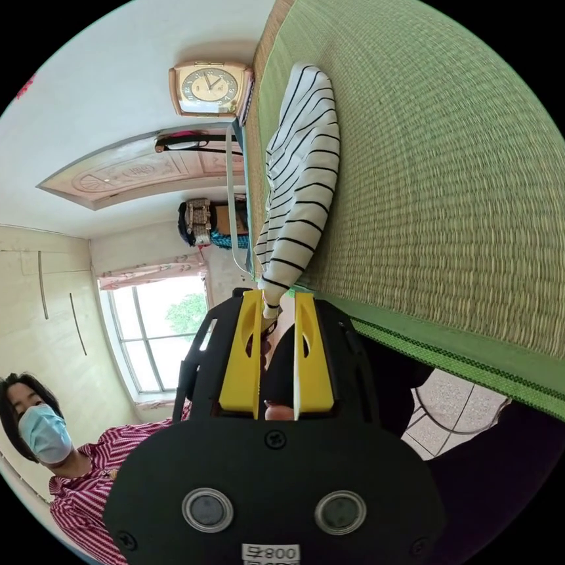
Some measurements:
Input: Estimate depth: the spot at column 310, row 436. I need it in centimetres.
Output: It's roughly 4 cm from the lens.
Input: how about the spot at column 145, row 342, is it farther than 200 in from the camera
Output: no
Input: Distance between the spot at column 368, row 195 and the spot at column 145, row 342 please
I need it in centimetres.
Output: I'd say 342 cm.
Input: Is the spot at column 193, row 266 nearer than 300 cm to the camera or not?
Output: yes
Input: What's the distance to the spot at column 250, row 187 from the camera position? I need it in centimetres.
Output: Somewhere near 69 cm.
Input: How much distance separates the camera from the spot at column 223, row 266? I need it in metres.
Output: Around 2.43 m.
